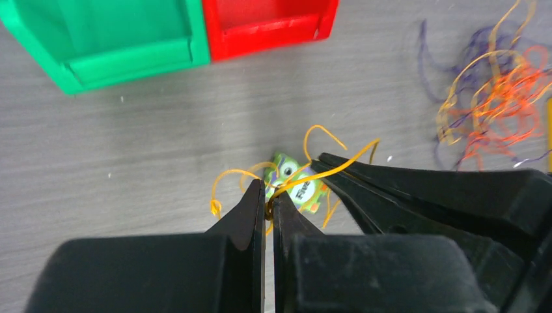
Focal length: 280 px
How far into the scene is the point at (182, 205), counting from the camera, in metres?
about 0.290 m

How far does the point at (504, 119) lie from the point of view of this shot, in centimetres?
about 40.2 cm

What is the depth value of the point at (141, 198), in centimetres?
about 27.8 cm

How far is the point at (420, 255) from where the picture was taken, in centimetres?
about 3.3 cm

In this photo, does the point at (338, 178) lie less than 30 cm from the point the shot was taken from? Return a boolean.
true

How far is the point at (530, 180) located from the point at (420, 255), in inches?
about 3.8 in

